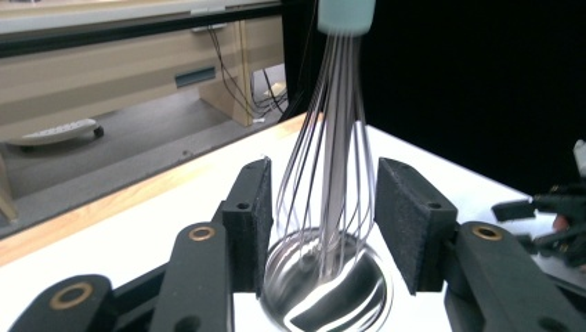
How much more distant from the viewpoint is the surface at (78, 199) than the surface at (209, 166)?

0.794m behind.

Checking: how far is the surface at (208, 24) from my camera right now?

Somewhere near 1.068m.

Estimate depth: the surface at (104, 75).

I'd say 1.211m.

